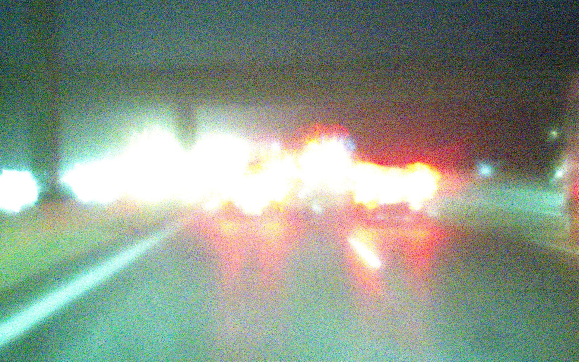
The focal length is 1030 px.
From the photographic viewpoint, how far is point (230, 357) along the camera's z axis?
7964 millimetres

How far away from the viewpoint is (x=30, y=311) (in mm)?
10392

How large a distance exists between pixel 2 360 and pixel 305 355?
2355mm

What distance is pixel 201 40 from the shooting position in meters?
20.7

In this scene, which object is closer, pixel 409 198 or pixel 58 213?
pixel 58 213

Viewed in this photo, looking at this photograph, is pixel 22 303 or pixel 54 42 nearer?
pixel 22 303

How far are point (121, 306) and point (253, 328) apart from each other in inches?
84.3

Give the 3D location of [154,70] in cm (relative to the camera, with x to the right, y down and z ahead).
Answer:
(-687, -549, 5330)

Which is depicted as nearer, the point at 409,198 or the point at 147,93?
the point at 409,198

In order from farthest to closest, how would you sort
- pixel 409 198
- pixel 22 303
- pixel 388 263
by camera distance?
1. pixel 409 198
2. pixel 388 263
3. pixel 22 303

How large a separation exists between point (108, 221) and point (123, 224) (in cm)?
84

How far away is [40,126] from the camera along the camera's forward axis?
20.8m

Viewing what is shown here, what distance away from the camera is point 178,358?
313 inches

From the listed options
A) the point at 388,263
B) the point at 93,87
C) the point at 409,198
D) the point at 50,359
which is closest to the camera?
the point at 50,359

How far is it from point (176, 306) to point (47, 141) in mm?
10737

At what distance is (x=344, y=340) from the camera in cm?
888

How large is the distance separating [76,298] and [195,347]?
136 inches

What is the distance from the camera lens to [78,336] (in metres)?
9.03

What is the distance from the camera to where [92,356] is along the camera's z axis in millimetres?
8074

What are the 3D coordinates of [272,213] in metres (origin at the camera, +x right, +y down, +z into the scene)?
(-0.41, 0.95, 27.62)

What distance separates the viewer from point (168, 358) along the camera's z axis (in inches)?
312

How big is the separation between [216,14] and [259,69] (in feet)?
4.55

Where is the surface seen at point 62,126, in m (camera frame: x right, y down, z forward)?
(-4.56, -1.02, 20.97)
